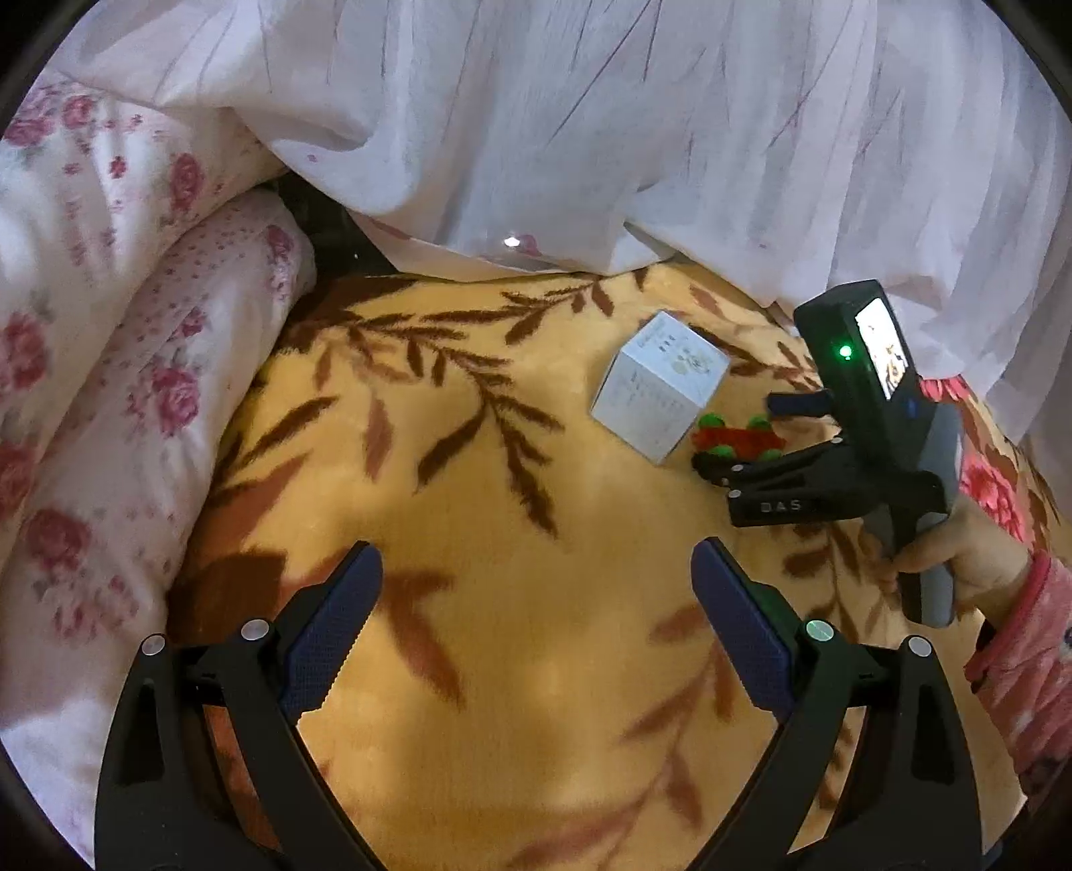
### Could you tell me how far apart the white cube box near (664,376) and the yellow blanket near (537,699) really are?
(A) 17.7 cm
(B) 27.5 cm
A

### The white cube box less wide than 10 cm?
(A) No
(B) Yes
B

